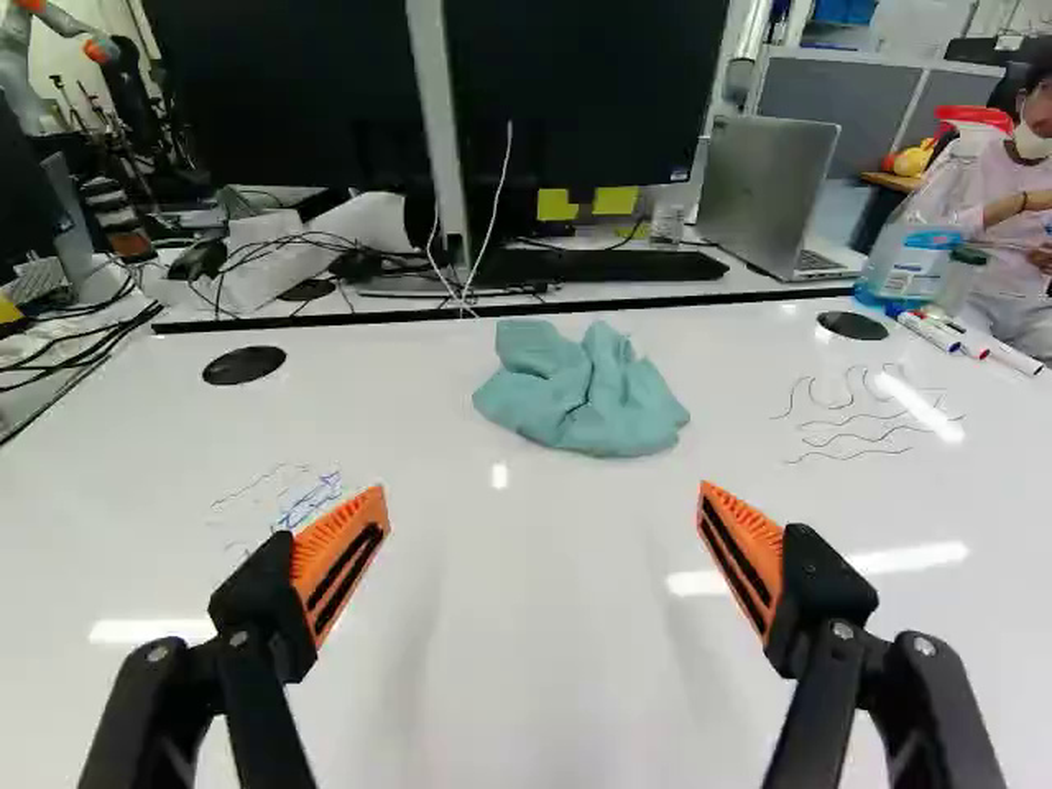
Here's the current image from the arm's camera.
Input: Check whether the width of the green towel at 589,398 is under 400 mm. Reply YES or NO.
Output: YES
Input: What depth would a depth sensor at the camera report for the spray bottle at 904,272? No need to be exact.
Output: 568 mm
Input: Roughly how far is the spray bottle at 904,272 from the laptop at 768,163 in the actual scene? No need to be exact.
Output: 271 mm
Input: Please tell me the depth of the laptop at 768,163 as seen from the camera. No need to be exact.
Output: 643 mm
